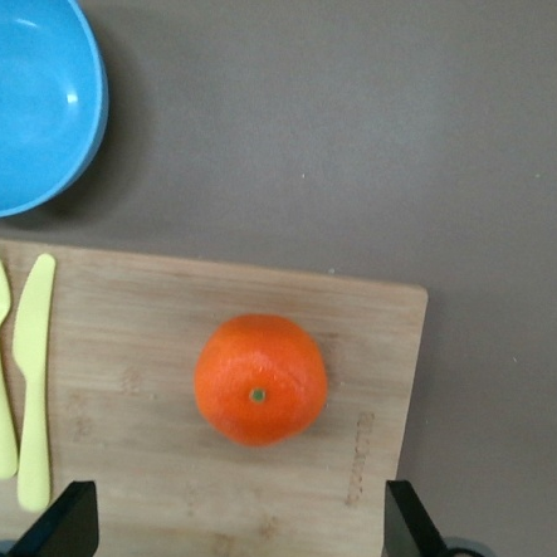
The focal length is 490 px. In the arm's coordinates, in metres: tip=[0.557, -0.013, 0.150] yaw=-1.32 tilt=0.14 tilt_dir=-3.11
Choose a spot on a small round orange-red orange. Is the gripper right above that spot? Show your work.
Small round orange-red orange: pixel (259, 380)
Going straight down, the gripper lands at: (258, 387)
Error right in the picture ≈ 0.001 m
Error up in the picture ≈ 0.004 m
Picture right, in the arm's axes = (cos(yaw), sin(yaw)) = (cos(-1.32), sin(-1.32)) = (0.248, -0.969)
Picture up, in the arm's axes = (-sin(yaw), cos(yaw)) = (0.969, 0.248)
Move = error right × picture right + error up × picture up = 0.001 × (0.248, -0.969) + 0.004 × (0.969, 0.248) = (0.004, 0.000) m
New position = tip + move = (0.557, -0.013) + (0.004, 0.000) = (0.561, -0.013) m
Distance to move = √(0.004² + 0.000²) = 0.004 m
Lined up (within 0.02 m)? 0.004 < 0.02, so yes
